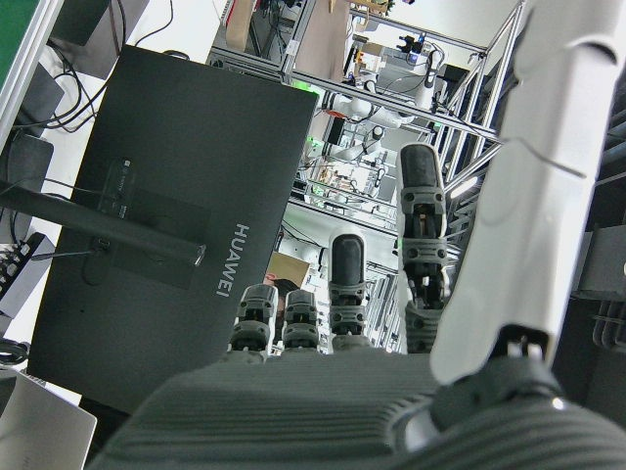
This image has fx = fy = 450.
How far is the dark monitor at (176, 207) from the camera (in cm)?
66.0
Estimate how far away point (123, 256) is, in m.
0.661
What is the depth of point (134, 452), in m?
0.072
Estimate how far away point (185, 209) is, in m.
0.655
